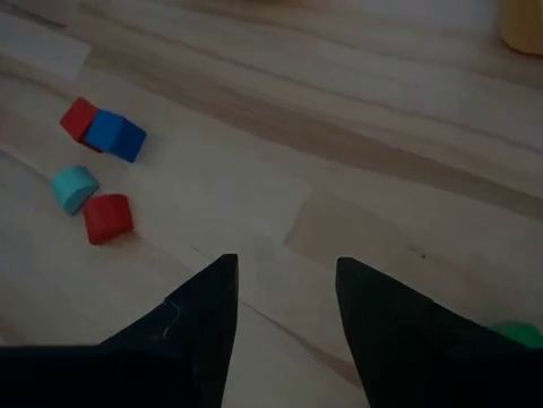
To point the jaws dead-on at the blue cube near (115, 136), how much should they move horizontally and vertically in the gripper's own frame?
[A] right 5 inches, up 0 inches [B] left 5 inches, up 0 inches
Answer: [B]
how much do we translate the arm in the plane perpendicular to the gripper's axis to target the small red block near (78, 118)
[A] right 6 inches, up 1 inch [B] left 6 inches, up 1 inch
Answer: [B]
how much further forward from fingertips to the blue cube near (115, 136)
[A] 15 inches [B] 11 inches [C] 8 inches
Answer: [C]
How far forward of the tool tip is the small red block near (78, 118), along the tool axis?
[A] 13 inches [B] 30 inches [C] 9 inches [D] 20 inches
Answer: [C]
